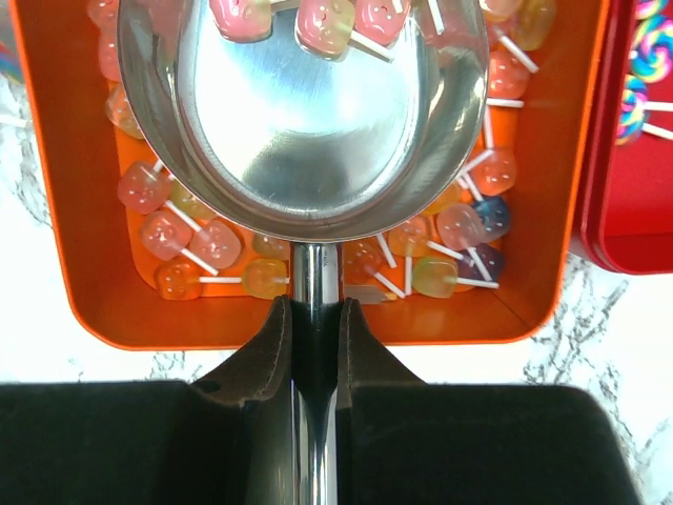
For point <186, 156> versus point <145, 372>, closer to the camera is point <186, 156>.
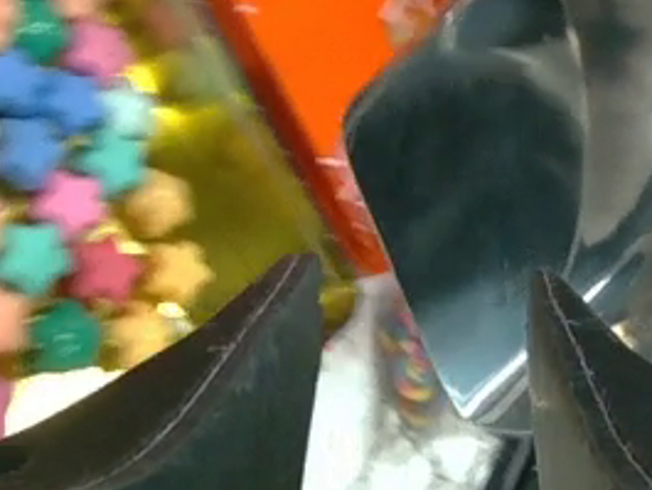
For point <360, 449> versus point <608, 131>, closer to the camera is point <608, 131>.
